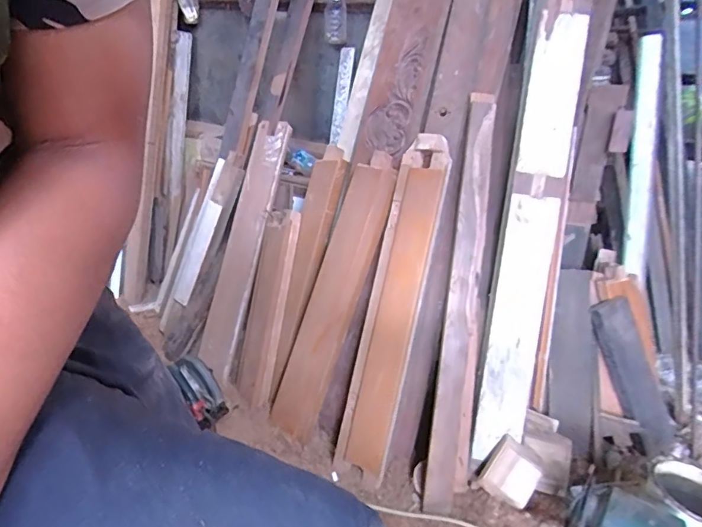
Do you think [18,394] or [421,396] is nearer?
[18,394]

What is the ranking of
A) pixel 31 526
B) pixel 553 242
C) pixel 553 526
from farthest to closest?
pixel 553 242 → pixel 553 526 → pixel 31 526

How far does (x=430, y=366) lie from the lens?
1282 mm

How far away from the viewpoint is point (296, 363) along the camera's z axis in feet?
4.68

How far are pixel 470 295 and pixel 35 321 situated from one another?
1104 millimetres

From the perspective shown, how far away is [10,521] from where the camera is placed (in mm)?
218

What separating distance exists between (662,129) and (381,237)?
0.96m

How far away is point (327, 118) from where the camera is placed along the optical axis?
1.91 m

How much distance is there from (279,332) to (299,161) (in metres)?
0.79

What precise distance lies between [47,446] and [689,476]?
1.34m

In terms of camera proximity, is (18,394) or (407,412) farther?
(407,412)

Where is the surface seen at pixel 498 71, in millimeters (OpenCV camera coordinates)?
(435, -566, 1362)

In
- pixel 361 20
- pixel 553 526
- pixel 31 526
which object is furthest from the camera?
pixel 361 20

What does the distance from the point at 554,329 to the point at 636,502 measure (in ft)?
1.60

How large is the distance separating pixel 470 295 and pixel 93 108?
1080 millimetres

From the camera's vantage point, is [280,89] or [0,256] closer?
[0,256]

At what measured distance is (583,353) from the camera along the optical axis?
1.31m

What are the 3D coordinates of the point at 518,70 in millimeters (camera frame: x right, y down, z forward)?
(475, -549, 1309)

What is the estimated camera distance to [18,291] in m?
0.24

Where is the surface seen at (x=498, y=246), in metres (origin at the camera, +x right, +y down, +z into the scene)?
(0.389, -0.046, 1.219)

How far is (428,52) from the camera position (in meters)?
1.36

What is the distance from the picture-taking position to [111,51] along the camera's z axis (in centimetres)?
25.5

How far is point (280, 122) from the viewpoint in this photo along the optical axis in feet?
5.65
